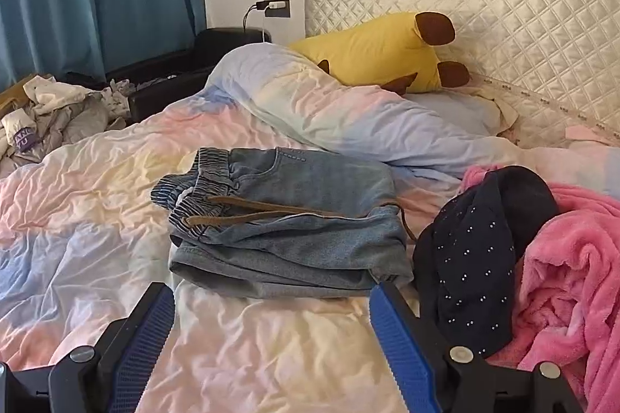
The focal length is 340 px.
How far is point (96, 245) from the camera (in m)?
0.522
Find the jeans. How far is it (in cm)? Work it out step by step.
Position in the image: (288, 224)
Endpoints: (169, 222), (403, 222)
Apparent span = 403 - 169 = 234 px
Real span ≈ 29.1 cm
Depth = focal length × real span / apparent span = 340 × 29.1 / 234 = 42.3 cm
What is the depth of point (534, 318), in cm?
25.4
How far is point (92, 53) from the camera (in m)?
1.482
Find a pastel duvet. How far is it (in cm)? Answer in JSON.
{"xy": [262, 377], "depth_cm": 31.8}
